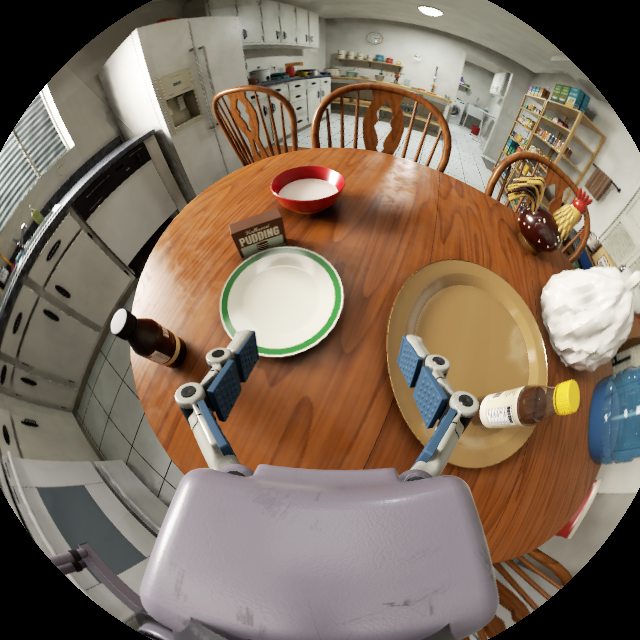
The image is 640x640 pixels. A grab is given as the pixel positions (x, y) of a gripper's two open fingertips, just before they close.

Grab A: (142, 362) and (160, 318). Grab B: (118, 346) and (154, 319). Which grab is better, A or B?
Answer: B

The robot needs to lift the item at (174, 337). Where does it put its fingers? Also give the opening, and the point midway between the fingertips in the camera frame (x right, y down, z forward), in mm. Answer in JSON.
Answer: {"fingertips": [[128, 352], [146, 312]], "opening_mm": 56, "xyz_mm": [-226, 16, 203]}

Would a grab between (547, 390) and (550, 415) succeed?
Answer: No

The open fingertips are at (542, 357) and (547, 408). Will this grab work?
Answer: No

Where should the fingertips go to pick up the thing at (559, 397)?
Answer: [[550, 376], [552, 426]]

